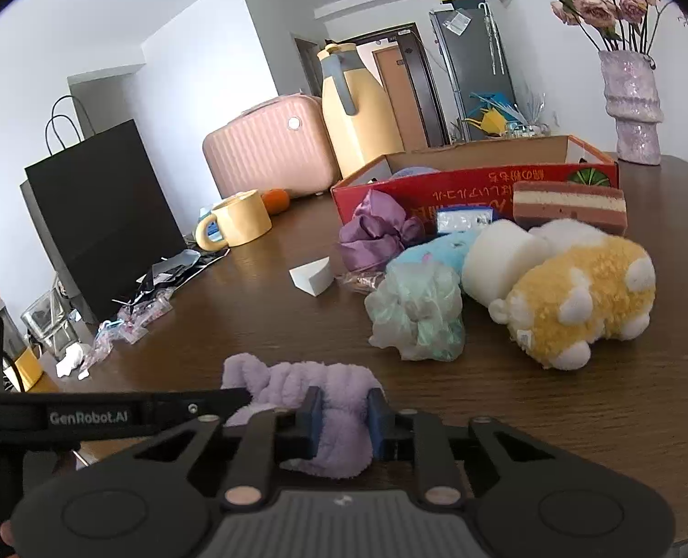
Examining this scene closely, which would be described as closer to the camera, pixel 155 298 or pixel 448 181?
pixel 448 181

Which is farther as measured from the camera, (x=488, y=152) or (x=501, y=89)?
(x=501, y=89)

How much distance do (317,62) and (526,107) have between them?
2.56m

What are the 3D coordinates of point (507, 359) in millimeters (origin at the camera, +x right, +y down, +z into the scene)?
(99, 46, 183)

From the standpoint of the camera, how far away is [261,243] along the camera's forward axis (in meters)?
0.56

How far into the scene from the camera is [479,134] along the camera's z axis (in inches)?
108.05

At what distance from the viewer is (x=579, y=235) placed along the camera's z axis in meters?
0.19

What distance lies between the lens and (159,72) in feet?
8.89

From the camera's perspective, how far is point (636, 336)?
14.2 cm

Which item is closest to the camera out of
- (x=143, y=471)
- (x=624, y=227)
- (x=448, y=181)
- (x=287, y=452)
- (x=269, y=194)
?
(x=143, y=471)

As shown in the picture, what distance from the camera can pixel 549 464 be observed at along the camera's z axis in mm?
60

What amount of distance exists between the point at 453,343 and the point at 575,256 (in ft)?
0.29

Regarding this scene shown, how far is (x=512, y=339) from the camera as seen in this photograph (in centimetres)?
19.5

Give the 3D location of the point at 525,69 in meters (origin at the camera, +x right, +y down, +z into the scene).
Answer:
(1.293, -1.570, 1.859)

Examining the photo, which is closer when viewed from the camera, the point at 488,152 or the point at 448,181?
the point at 448,181

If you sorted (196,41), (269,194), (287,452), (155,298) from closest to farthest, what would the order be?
(287,452) < (155,298) < (269,194) < (196,41)

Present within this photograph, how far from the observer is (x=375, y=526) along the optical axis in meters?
0.05

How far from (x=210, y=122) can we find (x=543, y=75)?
2.86 m

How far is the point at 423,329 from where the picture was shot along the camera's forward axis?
0.618 ft

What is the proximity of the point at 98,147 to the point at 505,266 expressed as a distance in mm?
674

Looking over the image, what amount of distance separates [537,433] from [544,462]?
9.0 cm

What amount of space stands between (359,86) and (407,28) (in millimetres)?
4537

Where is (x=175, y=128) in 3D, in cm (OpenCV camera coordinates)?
(-174.8, -162.9, 301.8)
